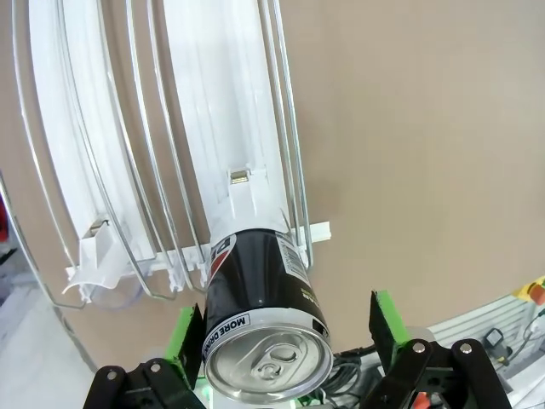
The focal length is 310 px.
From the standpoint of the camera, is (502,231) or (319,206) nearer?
(319,206)

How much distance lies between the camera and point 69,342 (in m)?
1.307

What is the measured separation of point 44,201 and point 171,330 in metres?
0.177

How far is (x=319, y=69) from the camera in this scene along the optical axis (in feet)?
0.687

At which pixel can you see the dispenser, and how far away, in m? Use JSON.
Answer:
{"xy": [212, 128], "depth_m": 0.212}

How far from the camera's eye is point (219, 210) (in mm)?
235

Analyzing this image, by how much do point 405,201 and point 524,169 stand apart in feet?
0.556

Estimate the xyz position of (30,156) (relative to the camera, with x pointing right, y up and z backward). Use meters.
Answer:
(-0.213, 0.054, -0.199)

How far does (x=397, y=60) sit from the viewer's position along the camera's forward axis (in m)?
0.212

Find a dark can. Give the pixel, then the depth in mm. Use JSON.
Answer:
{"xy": [263, 328], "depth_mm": 110}

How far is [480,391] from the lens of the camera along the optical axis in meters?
0.068

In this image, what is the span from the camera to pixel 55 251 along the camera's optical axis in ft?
0.778

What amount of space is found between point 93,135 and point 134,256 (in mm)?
104

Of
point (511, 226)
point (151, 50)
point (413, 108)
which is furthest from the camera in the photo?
point (511, 226)

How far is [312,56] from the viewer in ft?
0.672

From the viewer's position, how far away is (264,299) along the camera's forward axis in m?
0.121

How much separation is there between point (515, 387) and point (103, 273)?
1.115 meters

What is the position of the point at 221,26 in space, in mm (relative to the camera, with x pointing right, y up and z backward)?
(-40, 134, -184)

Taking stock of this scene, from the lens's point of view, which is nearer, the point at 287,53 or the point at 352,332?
the point at 287,53
